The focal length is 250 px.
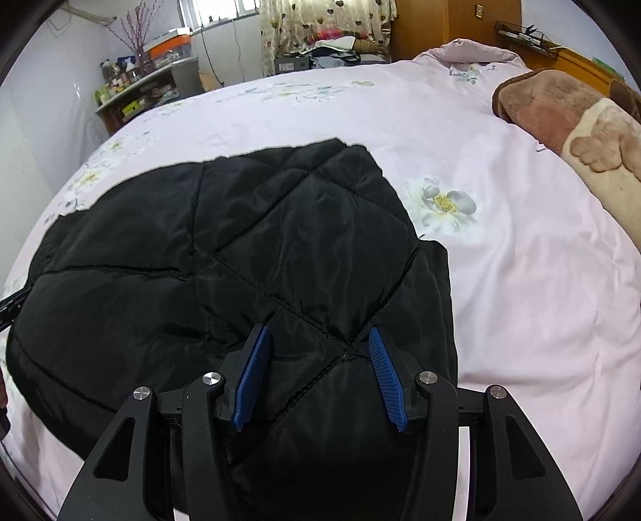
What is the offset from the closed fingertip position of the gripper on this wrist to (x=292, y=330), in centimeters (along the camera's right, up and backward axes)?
(-1.4, 0.6, 0.9)

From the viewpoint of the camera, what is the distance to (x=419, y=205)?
229 mm

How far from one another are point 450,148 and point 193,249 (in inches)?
14.25

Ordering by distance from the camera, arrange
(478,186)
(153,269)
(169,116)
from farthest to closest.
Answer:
(169,116), (478,186), (153,269)

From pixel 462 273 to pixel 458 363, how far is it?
76mm

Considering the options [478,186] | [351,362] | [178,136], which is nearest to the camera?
[351,362]

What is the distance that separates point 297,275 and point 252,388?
0.066 meters

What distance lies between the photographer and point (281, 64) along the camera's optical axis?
3.807ft

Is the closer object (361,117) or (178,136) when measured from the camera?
(361,117)

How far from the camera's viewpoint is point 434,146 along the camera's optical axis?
0.305 meters

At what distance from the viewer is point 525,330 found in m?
0.140

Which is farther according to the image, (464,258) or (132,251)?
(464,258)

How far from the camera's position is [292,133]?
36.1 cm

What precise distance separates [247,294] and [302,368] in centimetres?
4.9

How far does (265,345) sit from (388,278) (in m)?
0.072

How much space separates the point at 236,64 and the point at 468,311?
204.6 cm

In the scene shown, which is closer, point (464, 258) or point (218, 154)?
point (464, 258)

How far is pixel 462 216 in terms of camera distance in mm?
217

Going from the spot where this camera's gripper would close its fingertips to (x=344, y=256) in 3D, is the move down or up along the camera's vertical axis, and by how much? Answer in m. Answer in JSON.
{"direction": "up", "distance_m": 0.043}

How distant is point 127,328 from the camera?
11.5 centimetres

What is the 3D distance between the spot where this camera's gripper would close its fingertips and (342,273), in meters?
0.036

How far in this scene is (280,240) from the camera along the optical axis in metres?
0.141

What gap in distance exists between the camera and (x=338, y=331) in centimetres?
11.9

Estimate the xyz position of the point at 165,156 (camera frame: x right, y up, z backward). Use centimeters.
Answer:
(-31.1, 22.6, -39.2)

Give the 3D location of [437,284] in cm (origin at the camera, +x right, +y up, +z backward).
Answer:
(6.9, -0.9, -13.0)

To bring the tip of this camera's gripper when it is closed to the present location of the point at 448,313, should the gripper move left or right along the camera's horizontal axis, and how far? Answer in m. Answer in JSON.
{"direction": "right", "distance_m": 0.070}

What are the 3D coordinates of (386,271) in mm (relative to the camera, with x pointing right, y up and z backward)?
(37, -2, -131)
